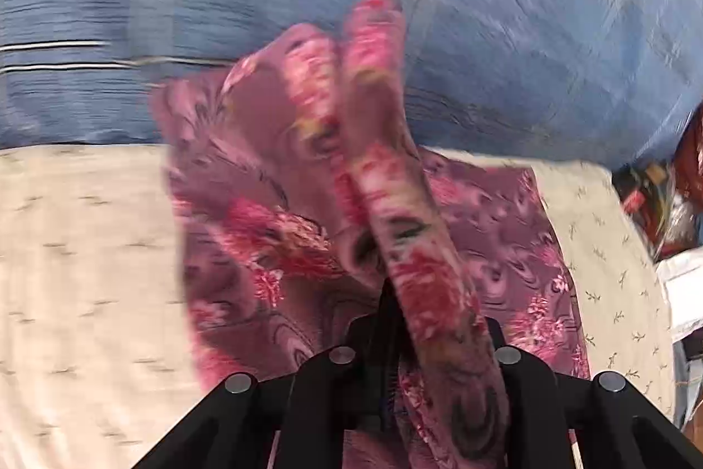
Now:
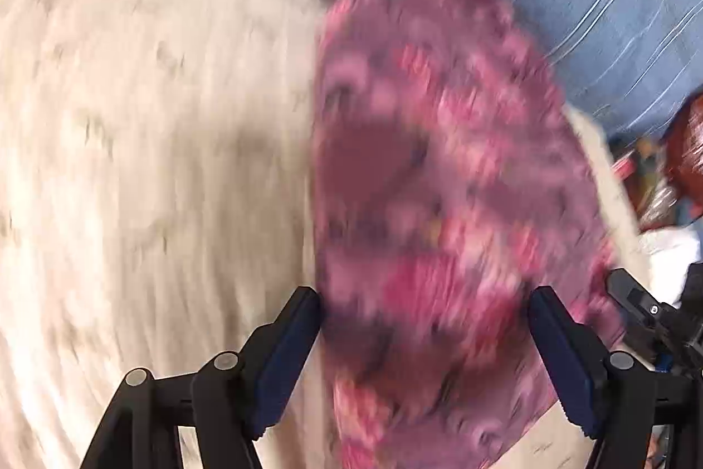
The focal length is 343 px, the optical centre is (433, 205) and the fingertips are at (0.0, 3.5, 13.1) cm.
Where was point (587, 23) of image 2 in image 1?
[569, 96]
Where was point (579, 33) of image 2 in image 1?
[560, 108]
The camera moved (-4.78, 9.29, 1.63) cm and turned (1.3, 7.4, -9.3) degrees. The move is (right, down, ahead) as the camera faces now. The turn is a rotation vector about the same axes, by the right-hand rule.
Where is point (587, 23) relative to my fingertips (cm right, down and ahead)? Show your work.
Match in image 1: (569, 96)
Lens distortion: too large to triangulate
Depth ≈ 24.5 cm
Right of the camera ≈ 13.4 cm
Down from the camera ≈ -15.8 cm
From the fingertips = (right, down, depth) − fingertips = (13.4, -15.8, 24.5) − (0.0, 3.5, 13.1) = (13.4, -19.3, 11.4) cm
Between the fingers? no
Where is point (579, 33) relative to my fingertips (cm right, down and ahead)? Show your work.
Match in image 1: (560, 108)
Lens distortion: too large to triangulate
Depth ≈ 25.5 cm
Right of the camera ≈ 12.9 cm
Down from the camera ≈ -15.2 cm
From the fingertips = (right, down, depth) − fingertips = (12.9, -15.2, 25.5) − (0.0, 3.5, 13.1) = (12.9, -18.7, 12.4) cm
Between the fingers? no
